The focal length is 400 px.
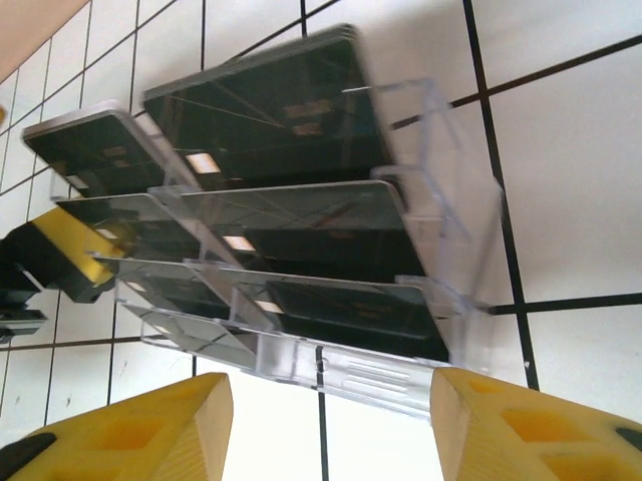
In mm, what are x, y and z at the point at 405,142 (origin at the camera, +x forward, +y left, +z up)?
(203, -44, 52)

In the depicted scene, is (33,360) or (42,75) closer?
(33,360)

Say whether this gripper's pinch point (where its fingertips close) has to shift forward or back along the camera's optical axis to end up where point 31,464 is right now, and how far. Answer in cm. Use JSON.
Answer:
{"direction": "back", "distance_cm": 3.6}

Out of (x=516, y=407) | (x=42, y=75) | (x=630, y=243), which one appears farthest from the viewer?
(x=42, y=75)

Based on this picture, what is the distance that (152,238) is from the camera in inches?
7.34

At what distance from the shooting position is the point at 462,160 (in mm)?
185

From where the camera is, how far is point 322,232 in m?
0.129

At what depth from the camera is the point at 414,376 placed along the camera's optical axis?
7.10 inches

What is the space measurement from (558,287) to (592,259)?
16 mm

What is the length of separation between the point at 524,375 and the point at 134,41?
0.435m

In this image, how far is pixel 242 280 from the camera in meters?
0.159

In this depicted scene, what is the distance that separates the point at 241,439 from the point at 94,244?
144 mm

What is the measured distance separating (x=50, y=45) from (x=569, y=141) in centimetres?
61.9

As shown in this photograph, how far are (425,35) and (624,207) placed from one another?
12.9 centimetres

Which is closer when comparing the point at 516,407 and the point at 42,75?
the point at 516,407

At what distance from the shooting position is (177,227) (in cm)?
16.8

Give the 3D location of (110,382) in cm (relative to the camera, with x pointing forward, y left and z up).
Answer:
(30.9, 16.5, -10.8)

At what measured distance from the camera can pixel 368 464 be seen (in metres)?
0.185

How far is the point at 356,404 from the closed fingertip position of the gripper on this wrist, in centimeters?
11.1

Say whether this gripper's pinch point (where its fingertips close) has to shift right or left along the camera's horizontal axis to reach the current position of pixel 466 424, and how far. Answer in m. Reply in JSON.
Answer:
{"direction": "right", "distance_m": 0.024}

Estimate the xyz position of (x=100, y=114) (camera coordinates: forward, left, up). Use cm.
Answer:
(14.2, 7.9, 4.7)

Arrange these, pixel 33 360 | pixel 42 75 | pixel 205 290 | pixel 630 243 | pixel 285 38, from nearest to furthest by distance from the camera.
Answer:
pixel 630 243
pixel 205 290
pixel 285 38
pixel 33 360
pixel 42 75

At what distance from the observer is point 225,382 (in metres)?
0.089

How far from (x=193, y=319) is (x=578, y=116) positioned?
196 mm

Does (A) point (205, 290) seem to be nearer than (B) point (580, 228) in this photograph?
No

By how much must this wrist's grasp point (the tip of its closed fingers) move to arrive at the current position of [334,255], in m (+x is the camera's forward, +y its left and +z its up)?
(0.042, -0.003, 0.031)

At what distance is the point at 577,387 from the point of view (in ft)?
0.481
